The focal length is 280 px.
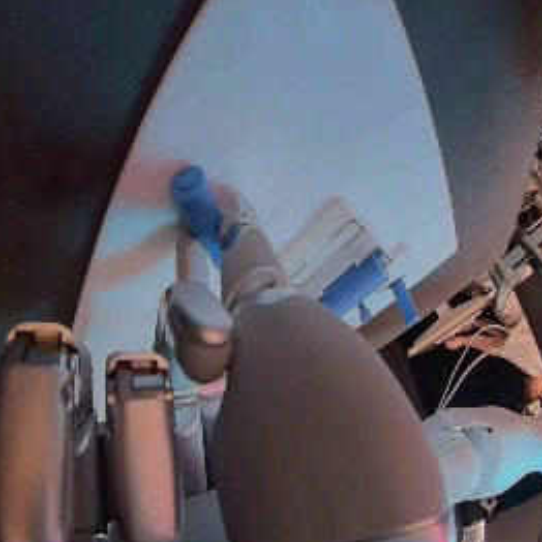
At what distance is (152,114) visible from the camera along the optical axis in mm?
83

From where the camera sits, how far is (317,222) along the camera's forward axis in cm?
16.7

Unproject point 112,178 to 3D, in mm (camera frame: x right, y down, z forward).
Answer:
(-59, -30, 95)

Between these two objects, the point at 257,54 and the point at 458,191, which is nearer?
the point at 257,54

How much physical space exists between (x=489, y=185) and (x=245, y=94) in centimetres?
27.9

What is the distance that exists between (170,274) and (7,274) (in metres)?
0.08

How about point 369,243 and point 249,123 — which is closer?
point 249,123

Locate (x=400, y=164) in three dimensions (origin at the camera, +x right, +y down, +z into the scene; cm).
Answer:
(7.8, -5.3, 15.8)

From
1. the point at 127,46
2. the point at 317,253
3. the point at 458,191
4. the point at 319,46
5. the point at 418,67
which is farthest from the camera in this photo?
the point at 458,191

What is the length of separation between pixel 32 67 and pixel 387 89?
0.14m

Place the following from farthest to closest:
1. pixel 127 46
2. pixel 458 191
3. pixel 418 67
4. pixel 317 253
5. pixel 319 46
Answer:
1. pixel 458 191
2. pixel 317 253
3. pixel 418 67
4. pixel 319 46
5. pixel 127 46

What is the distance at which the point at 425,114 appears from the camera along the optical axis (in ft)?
0.44

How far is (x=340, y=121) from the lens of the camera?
0.12 m

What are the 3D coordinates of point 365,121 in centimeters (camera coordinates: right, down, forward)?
(4.5, -5.8, 12.4)

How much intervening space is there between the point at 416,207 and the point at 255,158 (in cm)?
15.2

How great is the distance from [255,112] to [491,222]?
398mm

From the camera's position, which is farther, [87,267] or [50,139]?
[87,267]

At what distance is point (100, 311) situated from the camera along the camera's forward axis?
0.453 ft

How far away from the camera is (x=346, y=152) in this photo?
0.13 m

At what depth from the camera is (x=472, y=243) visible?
36.2 cm

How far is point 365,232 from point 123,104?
14.2cm

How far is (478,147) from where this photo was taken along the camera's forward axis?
183mm

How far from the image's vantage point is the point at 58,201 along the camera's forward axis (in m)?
0.09
